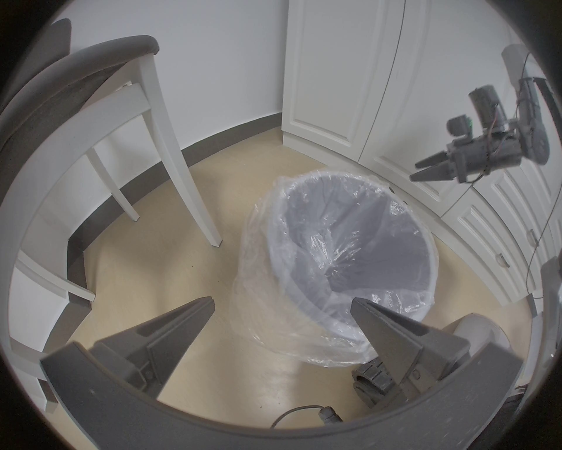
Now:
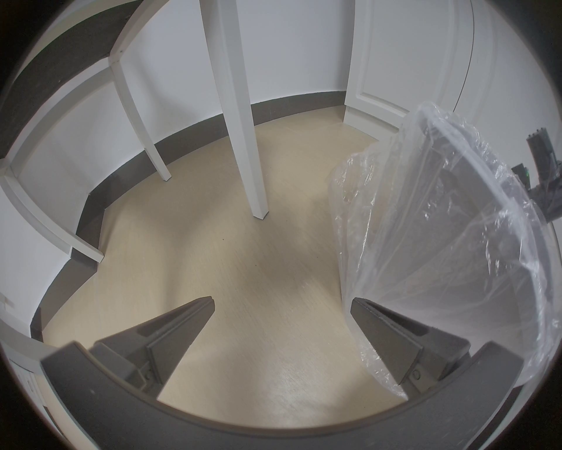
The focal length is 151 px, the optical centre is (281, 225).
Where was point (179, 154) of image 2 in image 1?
[142, 193]
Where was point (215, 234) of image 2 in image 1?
[185, 263]
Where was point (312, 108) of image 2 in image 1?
[256, 133]
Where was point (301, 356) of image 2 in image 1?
[260, 338]
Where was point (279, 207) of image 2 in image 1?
[230, 235]
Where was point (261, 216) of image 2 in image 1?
[216, 244]
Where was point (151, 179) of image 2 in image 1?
[120, 219]
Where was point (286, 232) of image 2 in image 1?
[236, 253]
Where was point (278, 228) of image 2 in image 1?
[231, 251]
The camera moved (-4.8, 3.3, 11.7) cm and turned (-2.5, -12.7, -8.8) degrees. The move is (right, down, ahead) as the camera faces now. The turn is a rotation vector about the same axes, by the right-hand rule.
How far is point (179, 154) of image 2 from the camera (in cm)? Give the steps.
Match in image 1: (142, 193)
Lens distortion: too large to triangulate
Estimated depth ~ 46.8 cm
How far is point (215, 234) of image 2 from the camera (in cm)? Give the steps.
Match in image 1: (185, 263)
Lens distortion: too large to triangulate
Estimated depth ~ 29.6 cm
